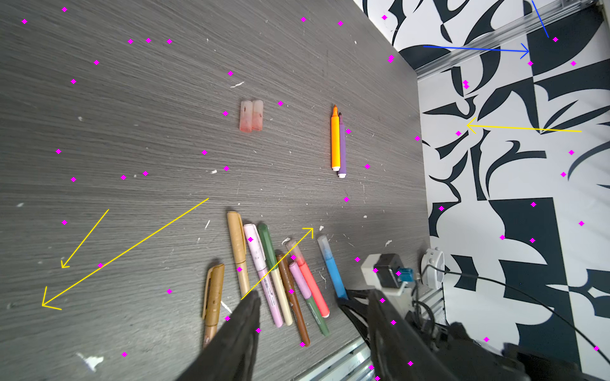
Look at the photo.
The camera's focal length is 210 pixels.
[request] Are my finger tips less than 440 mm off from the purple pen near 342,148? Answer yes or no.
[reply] Yes.
